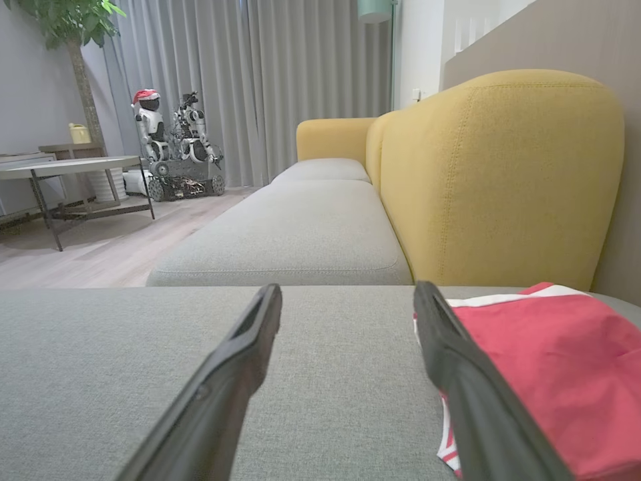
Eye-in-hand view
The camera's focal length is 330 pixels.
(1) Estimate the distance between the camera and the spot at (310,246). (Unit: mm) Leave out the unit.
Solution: 712
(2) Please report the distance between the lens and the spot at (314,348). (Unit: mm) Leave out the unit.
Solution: 322
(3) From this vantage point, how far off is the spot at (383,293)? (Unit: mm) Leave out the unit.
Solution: 454
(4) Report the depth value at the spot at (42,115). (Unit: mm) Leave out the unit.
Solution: 2837
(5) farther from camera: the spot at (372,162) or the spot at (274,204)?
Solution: spot at (372,162)
